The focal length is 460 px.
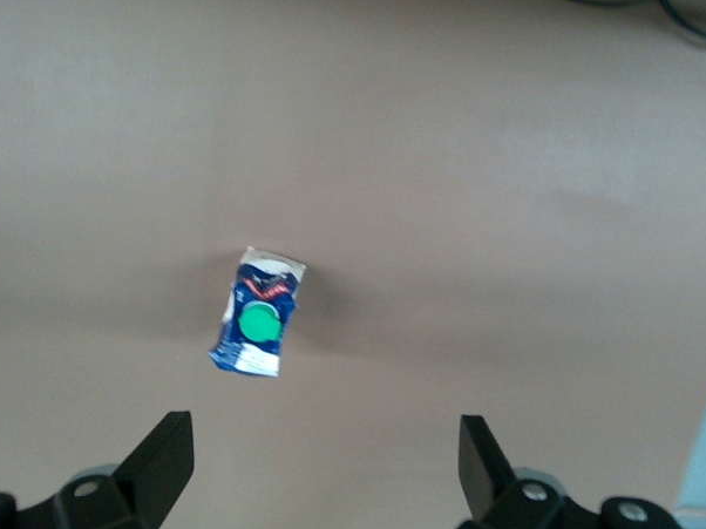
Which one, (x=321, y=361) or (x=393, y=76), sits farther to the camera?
(x=321, y=361)

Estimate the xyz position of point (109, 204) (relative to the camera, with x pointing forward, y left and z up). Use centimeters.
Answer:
(54.8, 29.3, 7.2)

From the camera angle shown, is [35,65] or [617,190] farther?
[617,190]

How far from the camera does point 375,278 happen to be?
596mm

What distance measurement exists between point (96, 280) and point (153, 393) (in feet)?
0.535

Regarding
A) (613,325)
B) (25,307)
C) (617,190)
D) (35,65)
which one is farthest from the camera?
(613,325)

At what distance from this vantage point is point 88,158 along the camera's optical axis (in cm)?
53.6

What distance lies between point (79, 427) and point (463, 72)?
674mm

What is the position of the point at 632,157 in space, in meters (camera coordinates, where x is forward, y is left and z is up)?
(0.594, -0.374, 0.143)

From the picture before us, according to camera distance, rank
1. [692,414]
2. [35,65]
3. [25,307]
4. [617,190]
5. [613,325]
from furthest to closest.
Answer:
[692,414]
[613,325]
[617,190]
[25,307]
[35,65]

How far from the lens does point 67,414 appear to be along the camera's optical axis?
23.45 inches

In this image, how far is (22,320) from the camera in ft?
1.859

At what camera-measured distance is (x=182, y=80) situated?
528 mm

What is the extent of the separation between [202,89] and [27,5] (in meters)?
0.200

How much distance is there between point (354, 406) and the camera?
62.9 centimetres

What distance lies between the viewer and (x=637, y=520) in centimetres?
9.2

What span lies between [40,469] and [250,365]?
423mm

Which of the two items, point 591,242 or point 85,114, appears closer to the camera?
point 85,114

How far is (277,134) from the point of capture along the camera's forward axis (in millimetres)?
549

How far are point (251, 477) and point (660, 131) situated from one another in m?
0.730

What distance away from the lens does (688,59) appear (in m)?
0.574

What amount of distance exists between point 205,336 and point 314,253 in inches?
7.00

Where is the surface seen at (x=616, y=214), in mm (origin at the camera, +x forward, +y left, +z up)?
(607, -359, 69)
